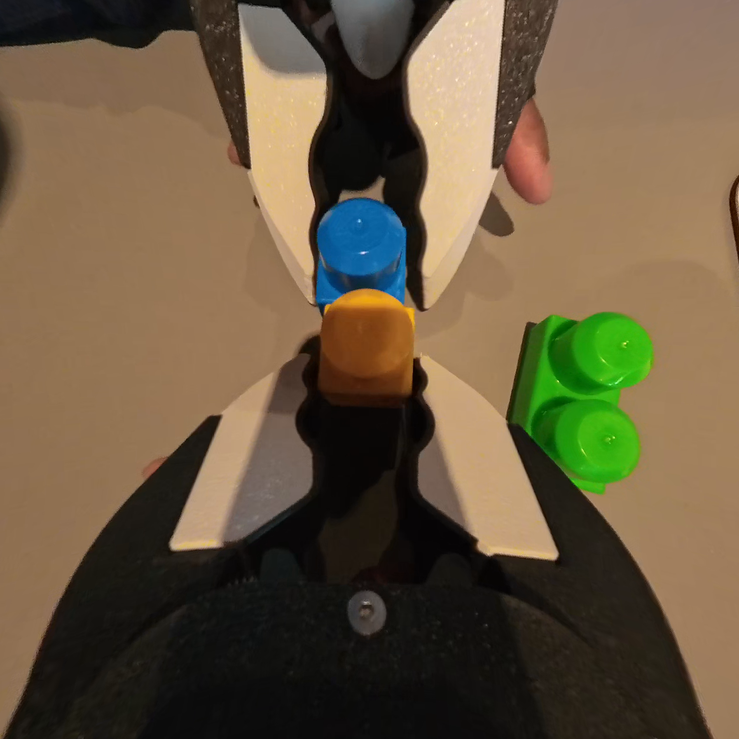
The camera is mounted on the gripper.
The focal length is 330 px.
1. Give me the range from the camera to the point at (564, 569).
[A] 3.3 cm
[B] 6.0 cm
B
2. Depth-wise, how much farther is the point at (48, 2) than the point at (155, 441)?
[A] 6.6 cm
[B] 3.6 cm
B
3. For the point at (551, 332) and the point at (261, 388), whose distance to the camera is larger?
[A] the point at (261, 388)
[B] the point at (551, 332)
B
4. Please give distance of the point at (307, 566) from the point at (292, 377).
[A] 8.0 cm
[B] 5.0 cm
[C] 3.2 cm
A
5. What's the camera depth reading for the point at (307, 566)?
[A] 13.1 cm
[B] 19.6 cm
A
